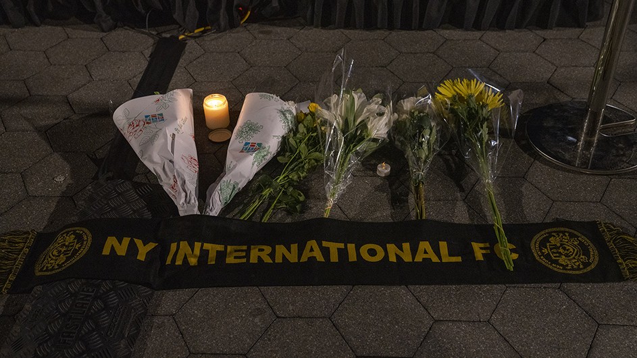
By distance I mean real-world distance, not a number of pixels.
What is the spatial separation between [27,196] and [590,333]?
1851 mm

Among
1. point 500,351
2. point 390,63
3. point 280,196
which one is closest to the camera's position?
point 500,351

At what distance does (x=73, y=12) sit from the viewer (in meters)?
3.00

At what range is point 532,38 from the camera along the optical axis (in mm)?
2832

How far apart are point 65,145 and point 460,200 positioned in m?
1.49

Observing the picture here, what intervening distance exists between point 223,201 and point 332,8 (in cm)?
133

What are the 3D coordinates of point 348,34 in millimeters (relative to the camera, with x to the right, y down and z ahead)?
(143, -696, 2904)

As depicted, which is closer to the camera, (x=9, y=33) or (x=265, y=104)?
(x=265, y=104)

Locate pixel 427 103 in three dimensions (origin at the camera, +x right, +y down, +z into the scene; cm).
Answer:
(39, -27, 217)

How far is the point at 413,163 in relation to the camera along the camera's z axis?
2.04 meters

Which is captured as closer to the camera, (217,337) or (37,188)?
(217,337)

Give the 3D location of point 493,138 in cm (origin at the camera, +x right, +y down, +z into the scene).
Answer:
(60, -14, 208)

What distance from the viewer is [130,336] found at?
5.46 feet

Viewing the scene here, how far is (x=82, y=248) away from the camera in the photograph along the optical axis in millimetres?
1851

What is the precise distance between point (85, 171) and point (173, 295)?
698 millimetres

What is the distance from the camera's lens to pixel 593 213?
200 centimetres

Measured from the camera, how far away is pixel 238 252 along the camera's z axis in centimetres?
186

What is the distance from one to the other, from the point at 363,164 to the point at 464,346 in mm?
795

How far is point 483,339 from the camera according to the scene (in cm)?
166

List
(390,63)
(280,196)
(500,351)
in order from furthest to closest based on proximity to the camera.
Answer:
(390,63) > (280,196) > (500,351)

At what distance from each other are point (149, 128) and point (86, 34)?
44.3 inches

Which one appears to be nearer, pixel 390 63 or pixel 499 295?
pixel 499 295

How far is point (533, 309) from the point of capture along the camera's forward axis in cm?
172
